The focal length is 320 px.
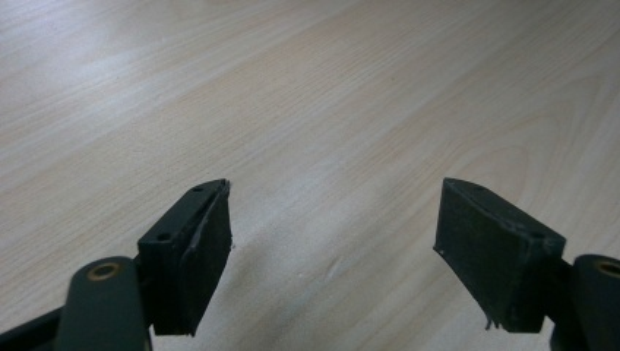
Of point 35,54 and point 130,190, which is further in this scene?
point 35,54

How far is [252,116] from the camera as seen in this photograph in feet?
0.50

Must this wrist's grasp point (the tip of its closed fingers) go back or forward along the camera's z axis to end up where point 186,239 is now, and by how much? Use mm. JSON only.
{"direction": "back", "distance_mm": 45}

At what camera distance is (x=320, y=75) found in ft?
0.54

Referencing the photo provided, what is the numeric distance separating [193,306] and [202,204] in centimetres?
2.4

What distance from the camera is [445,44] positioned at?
0.587ft

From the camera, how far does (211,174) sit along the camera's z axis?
13.6 cm

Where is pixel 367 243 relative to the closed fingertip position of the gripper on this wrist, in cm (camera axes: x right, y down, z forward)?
(1.3, 1.9, 1.0)

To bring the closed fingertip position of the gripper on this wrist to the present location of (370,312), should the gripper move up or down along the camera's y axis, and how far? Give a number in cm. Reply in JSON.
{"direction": "down", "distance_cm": 4.1}

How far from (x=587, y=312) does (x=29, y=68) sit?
232mm

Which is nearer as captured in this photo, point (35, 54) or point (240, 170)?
point (240, 170)

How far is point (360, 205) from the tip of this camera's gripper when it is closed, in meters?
0.02

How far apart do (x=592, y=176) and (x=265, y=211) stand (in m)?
0.15

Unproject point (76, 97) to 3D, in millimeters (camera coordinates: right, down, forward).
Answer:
(-114, -38, 154)

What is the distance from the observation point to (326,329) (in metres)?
0.11

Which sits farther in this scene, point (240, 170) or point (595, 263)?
point (240, 170)

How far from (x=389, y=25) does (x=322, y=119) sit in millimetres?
81

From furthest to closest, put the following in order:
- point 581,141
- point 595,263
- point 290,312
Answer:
1. point 581,141
2. point 290,312
3. point 595,263

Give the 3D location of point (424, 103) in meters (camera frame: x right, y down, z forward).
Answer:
(0.057, -0.037, 0.159)

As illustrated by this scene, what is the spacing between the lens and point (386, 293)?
11.5 centimetres

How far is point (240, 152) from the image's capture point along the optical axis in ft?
0.46

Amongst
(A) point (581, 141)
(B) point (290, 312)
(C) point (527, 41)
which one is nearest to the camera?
(B) point (290, 312)

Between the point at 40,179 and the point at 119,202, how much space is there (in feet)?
0.12

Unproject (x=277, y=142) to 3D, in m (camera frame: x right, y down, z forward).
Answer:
(-0.015, -0.015, 0.145)

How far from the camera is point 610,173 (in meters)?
0.14

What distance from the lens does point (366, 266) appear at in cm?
11.9

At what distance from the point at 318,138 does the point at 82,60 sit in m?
0.13
